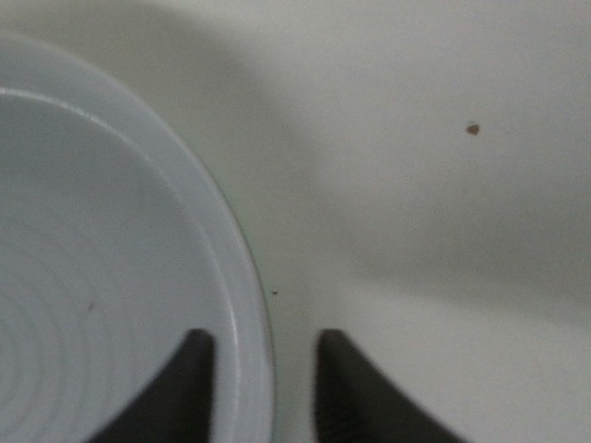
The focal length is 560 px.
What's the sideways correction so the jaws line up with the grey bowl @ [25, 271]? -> 0.077 meters left
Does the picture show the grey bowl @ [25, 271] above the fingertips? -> yes
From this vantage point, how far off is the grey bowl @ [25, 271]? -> 0.188 meters
